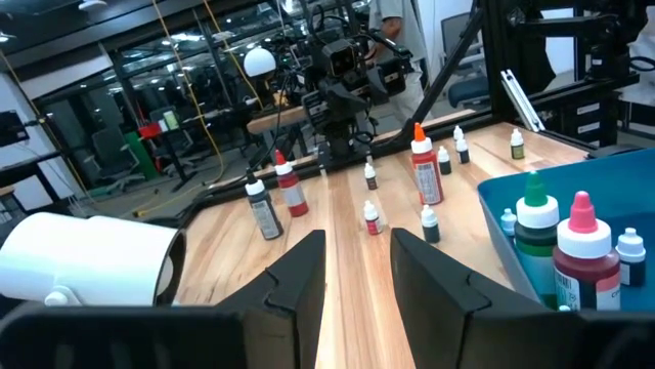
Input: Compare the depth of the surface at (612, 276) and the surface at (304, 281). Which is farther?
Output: I think the surface at (612, 276).
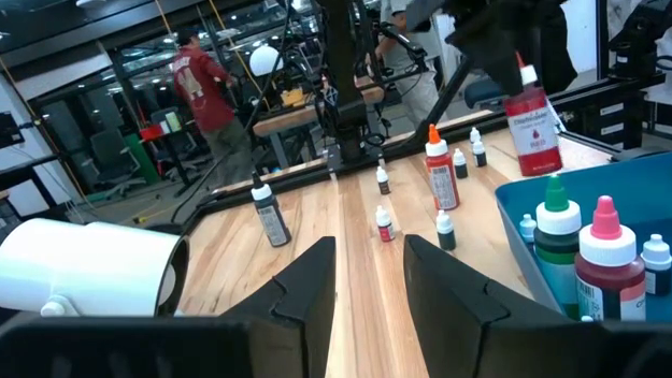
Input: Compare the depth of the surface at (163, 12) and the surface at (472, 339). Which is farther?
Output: I think the surface at (163, 12).
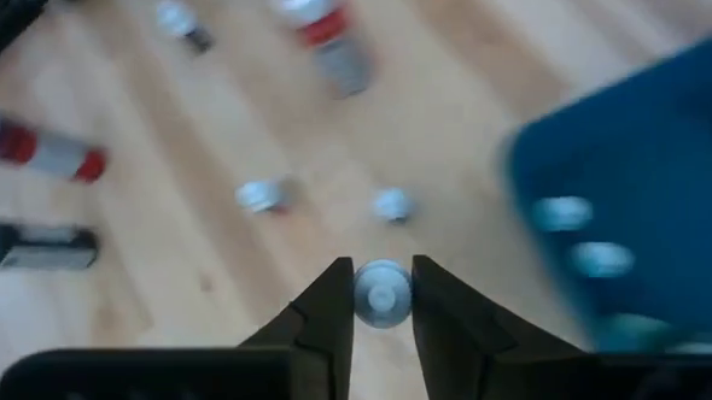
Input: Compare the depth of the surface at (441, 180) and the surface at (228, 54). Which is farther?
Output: I think the surface at (228, 54).
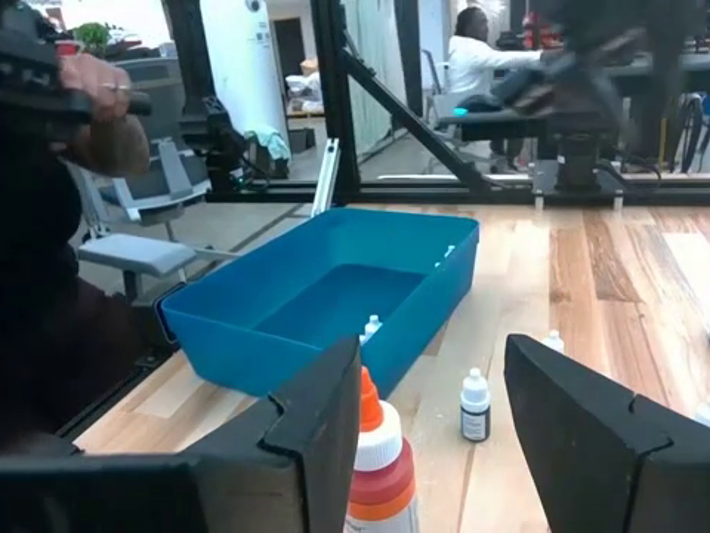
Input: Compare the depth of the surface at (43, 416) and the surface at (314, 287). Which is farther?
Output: I think the surface at (314, 287).
